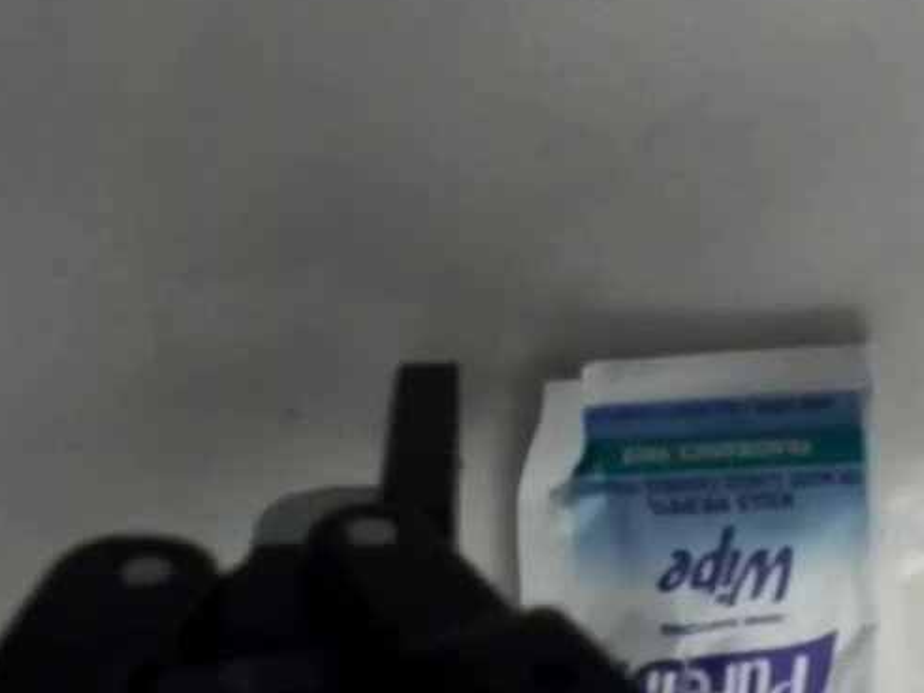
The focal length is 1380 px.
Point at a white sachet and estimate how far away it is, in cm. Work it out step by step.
Location: (732, 515)
Edges: (520, 552), (872, 541)
Size in pixels = √((872 − 520)² + (552 − 541)²) = 352 px
True size ≈ 4.4 cm
Depth = focal length × true size / size in pixels = 1380 × 4.4 / 352 = 17.3 cm
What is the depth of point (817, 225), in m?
0.178
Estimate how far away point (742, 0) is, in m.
0.177
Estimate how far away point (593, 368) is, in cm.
17.2
